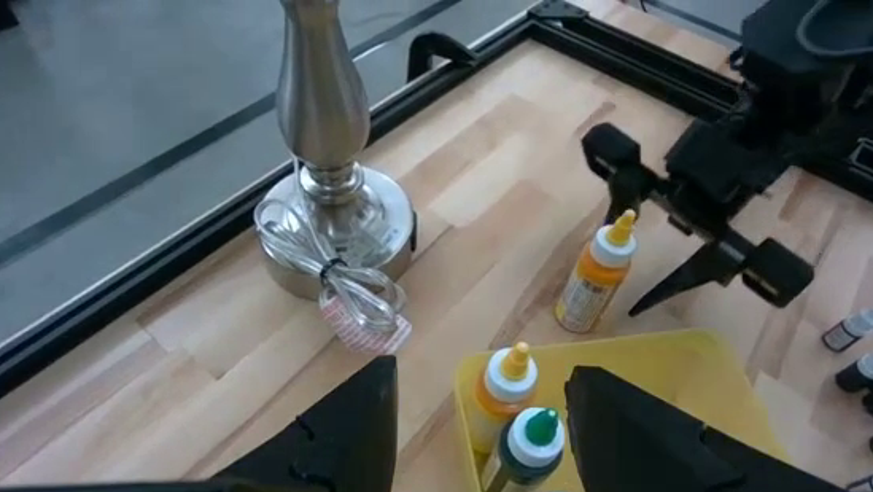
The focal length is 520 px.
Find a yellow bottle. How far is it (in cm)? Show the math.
Position in the image: (598, 276)
Edge pixels: (578, 260), (621, 281)
Size in pixels = √((621 - 578)² + (281 - 260)²) = 48 px
Real size ≈ 3.2 cm
Depth = focal length × real size / size in pixels = 520 × 3.2 / 48 = 34.7 cm
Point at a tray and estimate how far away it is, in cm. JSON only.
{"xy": [682, 365], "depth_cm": 36.5}
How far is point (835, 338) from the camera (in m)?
0.41
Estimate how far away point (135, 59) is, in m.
2.02
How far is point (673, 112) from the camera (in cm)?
59.3
